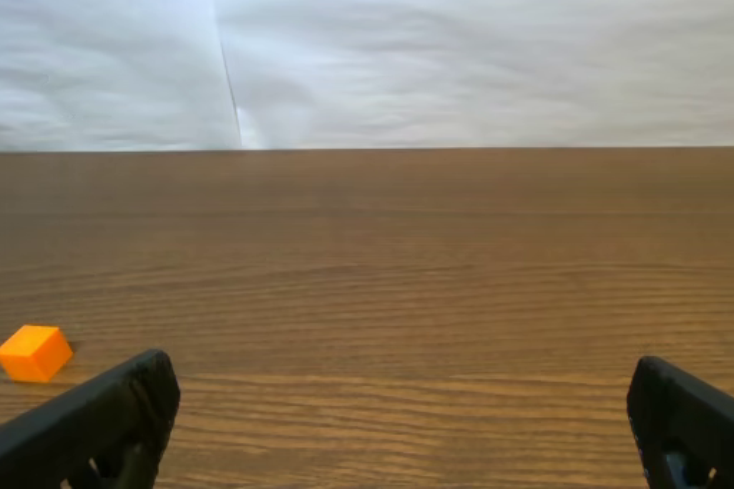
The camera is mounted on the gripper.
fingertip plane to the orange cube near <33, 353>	6.1 inches.
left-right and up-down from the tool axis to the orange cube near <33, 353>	Left 9.6 inches, then down 5.4 inches.
